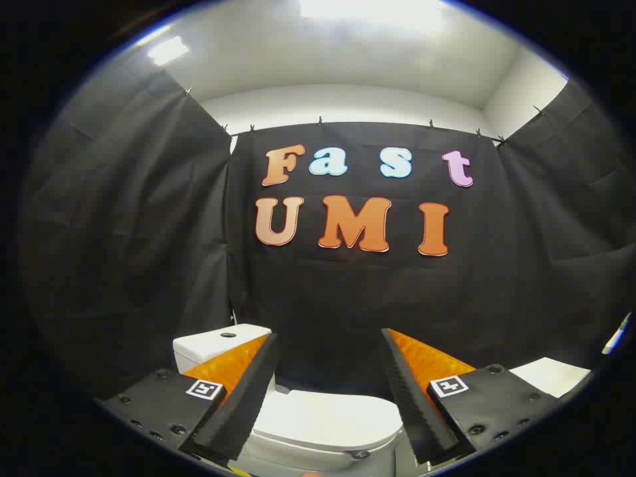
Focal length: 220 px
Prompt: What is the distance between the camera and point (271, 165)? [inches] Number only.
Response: 54.4

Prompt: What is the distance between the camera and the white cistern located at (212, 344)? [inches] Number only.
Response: 20.1

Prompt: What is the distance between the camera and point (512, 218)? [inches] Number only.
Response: 35.1

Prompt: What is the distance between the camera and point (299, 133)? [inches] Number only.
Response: 54.1

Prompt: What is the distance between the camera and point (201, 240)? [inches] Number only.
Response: 47.9

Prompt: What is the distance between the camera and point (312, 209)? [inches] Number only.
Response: 48.9

